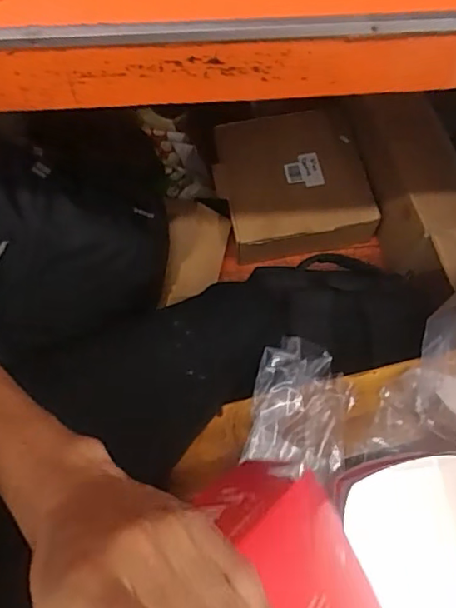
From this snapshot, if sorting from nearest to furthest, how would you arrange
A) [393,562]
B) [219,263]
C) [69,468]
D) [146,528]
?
[146,528] → [69,468] → [393,562] → [219,263]

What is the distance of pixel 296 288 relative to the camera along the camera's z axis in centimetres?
77.4

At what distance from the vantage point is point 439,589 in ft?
1.655

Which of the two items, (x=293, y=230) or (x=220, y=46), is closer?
(x=220, y=46)

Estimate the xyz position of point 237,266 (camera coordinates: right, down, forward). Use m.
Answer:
(0.018, -0.069, 0.966)

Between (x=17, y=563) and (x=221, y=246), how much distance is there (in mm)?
579

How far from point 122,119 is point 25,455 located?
2.644ft

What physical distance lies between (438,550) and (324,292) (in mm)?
352

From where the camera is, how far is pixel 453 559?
1.655ft

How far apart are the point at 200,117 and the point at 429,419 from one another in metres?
0.712

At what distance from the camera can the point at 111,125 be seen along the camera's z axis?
973mm

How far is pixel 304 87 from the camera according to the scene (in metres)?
0.392

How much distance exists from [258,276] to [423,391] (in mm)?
302

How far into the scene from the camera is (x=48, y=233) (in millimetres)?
679

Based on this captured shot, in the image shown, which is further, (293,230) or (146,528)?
(293,230)

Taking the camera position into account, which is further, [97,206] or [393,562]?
[97,206]

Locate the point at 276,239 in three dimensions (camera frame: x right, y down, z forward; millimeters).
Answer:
(84, -111, 900)

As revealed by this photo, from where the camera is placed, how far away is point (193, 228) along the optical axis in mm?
899

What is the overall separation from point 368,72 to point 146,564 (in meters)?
0.344

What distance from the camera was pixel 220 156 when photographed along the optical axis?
98.4cm

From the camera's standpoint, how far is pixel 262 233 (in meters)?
0.895

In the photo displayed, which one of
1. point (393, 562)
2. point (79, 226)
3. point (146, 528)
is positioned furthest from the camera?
point (79, 226)

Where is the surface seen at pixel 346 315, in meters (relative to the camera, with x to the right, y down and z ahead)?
(0.169, 0.015, 0.753)
